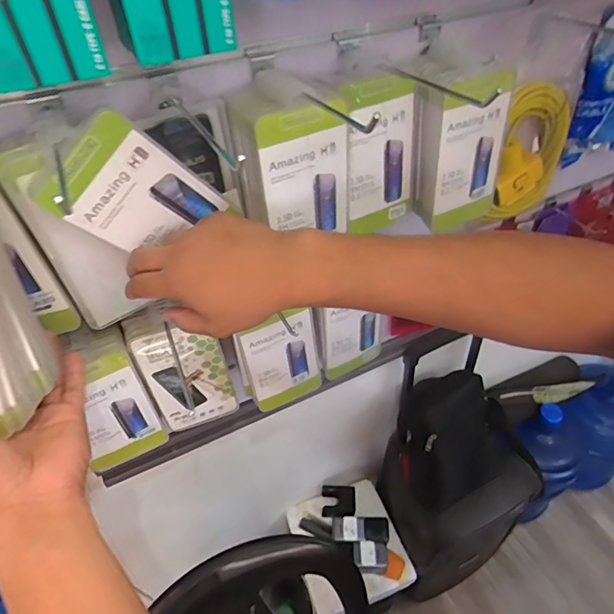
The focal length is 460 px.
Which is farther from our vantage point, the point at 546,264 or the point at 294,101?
the point at 294,101

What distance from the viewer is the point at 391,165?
1.602ft

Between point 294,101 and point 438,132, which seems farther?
point 438,132

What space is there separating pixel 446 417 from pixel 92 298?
2.413ft

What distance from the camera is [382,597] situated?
3.333ft

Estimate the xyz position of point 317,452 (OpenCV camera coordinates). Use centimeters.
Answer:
(2.5, 32.6, 102.3)

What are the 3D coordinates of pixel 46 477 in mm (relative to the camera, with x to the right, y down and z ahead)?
(-178, 117, 318)

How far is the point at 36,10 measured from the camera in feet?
0.90

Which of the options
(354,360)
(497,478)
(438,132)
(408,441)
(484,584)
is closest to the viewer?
(438,132)

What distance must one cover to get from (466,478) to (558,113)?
2.340ft

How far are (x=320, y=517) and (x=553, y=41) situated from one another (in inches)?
41.16

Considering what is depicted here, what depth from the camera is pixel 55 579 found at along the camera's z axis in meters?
0.28

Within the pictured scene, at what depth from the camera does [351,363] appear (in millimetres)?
634

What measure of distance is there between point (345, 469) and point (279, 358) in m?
0.69

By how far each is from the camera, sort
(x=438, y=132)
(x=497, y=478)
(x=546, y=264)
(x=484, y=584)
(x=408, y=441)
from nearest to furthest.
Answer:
(x=546, y=264), (x=438, y=132), (x=408, y=441), (x=497, y=478), (x=484, y=584)

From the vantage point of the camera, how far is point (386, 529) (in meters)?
1.05

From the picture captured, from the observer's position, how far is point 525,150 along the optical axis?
2.040 ft

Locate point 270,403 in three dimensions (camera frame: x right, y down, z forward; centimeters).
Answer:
(-4.7, 12.5, 59.7)

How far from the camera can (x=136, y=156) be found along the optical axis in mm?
359

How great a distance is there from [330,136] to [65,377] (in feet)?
1.03

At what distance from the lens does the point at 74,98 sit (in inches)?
14.92

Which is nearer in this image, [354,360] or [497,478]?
[354,360]

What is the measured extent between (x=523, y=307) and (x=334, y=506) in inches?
35.71
